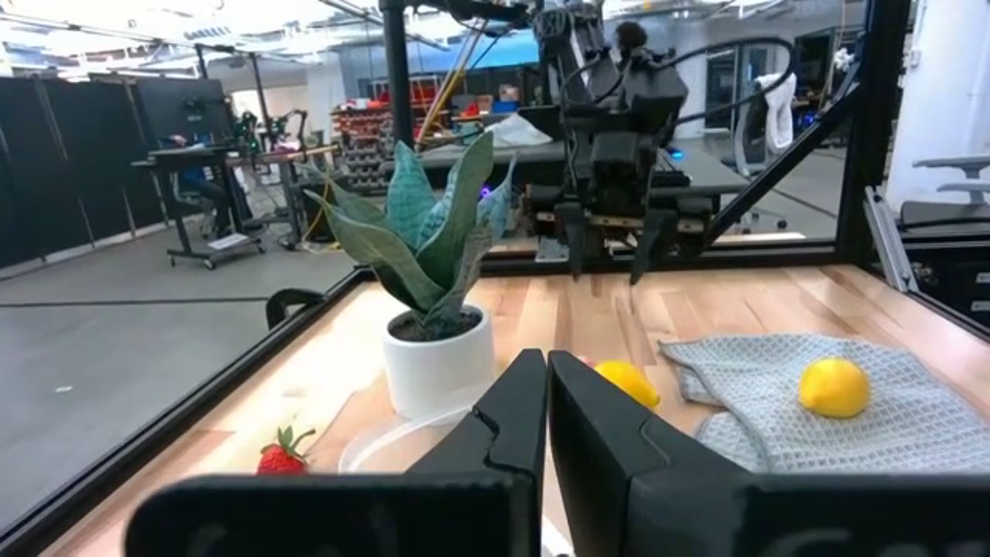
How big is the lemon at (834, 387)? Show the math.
Actual size ≈ 4.0 cm
Edge pixels: (834, 359), (834, 416)
Size in pixels = 416 - 359 = 57 px
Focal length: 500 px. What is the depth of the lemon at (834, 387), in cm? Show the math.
Distance from the camera = focal length · actual size / size in pixels = 500 · 4.0 / 57 = 35.1 cm
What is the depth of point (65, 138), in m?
3.708
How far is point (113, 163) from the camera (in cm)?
397.5
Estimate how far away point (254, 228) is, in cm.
392.4
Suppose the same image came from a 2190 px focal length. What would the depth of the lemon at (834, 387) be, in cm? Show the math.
Distance from the camera = focal length · actual size / size in pixels = 2190 · 4.0 / 57 = 153.7 cm
